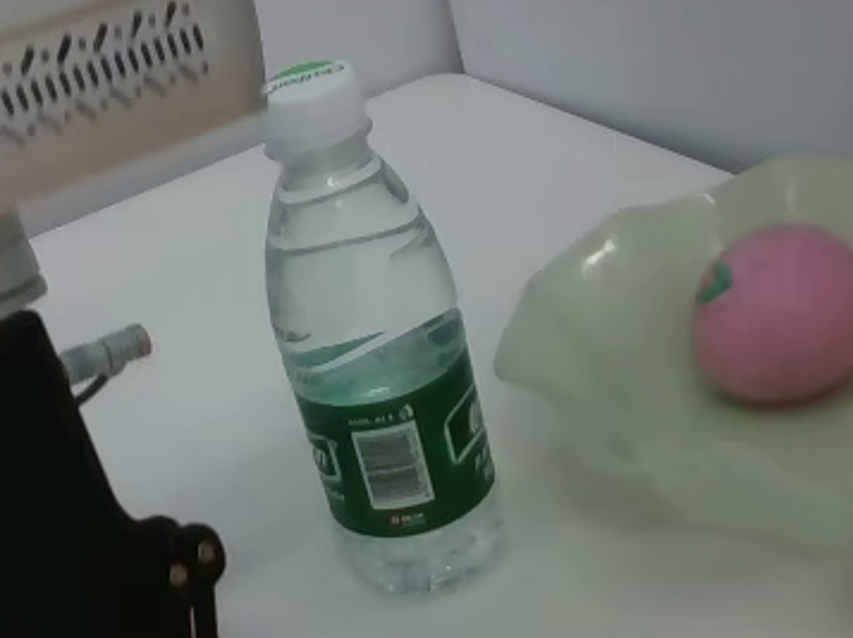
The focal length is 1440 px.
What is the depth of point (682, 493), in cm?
47.0
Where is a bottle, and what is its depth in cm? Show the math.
Location: (383, 366)
Edges: (303, 65), (434, 589)
Size in the image = √((434 − 303)² + (589 − 65)²) = 540 px
Real size ≈ 17.9 cm
Distance = focal length × real size ÷ size in the image = 1440 × 17.9 ÷ 540 = 47.7 cm
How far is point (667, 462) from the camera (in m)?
0.45
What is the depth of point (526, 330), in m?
0.53
